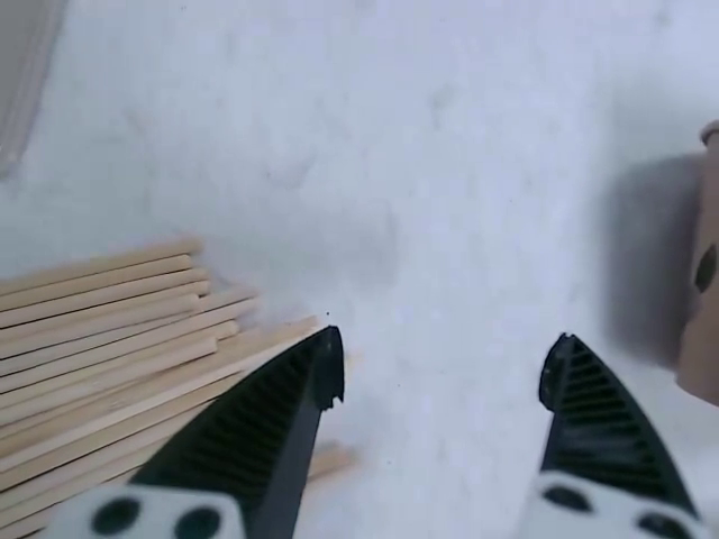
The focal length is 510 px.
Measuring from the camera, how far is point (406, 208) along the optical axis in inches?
7.60

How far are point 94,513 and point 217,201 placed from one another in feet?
0.43

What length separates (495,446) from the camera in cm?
19.0

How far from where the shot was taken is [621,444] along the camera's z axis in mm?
89

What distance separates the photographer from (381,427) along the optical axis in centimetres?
18.9

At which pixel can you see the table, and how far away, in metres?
[449, 135], 0.195 metres

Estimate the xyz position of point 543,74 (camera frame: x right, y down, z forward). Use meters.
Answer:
(0.067, -0.076, 0.199)

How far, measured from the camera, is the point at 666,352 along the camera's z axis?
0.20m

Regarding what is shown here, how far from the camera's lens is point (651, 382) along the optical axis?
0.638ft

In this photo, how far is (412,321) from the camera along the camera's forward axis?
7.52 inches

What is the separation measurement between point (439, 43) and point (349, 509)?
7.06 inches

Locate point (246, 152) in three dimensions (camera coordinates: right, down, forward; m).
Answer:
(-0.047, -0.044, 0.191)

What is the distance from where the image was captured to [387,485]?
0.19m

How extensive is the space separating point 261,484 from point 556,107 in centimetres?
17.6

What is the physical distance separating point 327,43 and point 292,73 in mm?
18
